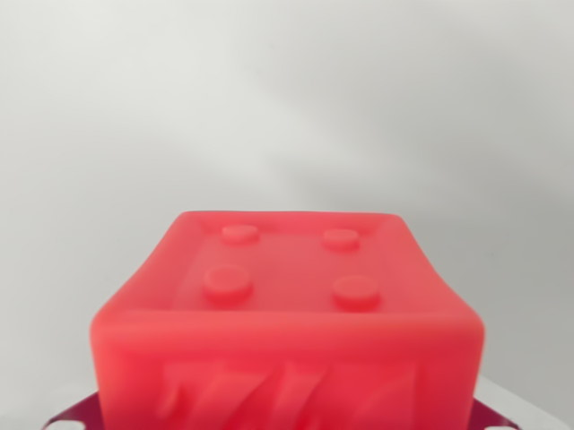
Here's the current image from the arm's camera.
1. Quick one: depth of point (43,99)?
Around 18.2 centimetres
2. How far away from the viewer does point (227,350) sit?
Around 6.6 centimetres
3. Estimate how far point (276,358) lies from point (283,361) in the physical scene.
Around 0.1 centimetres
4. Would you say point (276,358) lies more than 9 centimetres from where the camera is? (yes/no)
No
